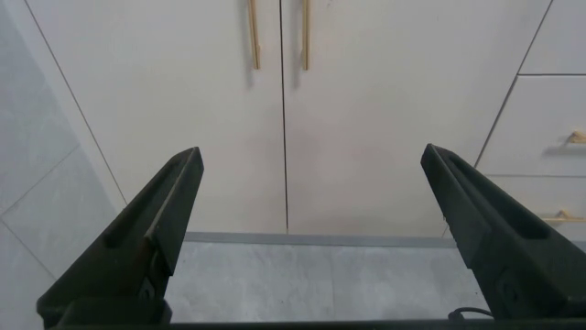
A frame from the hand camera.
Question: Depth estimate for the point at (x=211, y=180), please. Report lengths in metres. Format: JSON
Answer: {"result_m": 0.664}

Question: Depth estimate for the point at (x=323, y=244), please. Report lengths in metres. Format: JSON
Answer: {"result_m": 0.857}

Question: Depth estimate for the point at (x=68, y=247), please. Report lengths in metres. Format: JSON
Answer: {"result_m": 0.600}

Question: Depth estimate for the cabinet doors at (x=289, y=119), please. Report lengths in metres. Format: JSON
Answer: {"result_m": 0.565}

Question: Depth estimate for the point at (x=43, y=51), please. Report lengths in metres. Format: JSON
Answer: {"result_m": 0.502}

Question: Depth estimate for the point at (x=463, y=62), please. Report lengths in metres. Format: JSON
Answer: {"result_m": 0.485}

